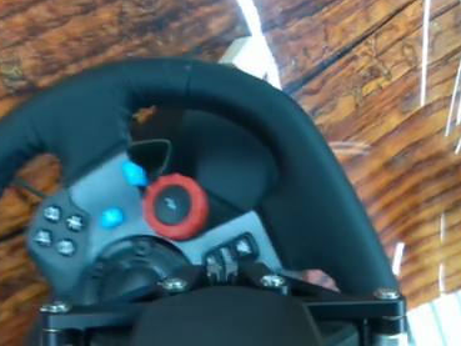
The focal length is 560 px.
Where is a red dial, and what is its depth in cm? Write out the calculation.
Pixel: (179, 226)
Endpoints: (145, 196), (207, 217)
Size in pixels = √((207 − 145)² + (217 − 196)²) = 65 px
Actual size ≈ 3.6 cm
Distance = focal length × actual size ÷ size in pixels = 560 × 3.6 ÷ 65 = 31.0 cm
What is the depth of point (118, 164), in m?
0.326
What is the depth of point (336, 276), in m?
0.279
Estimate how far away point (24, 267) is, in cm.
43.5
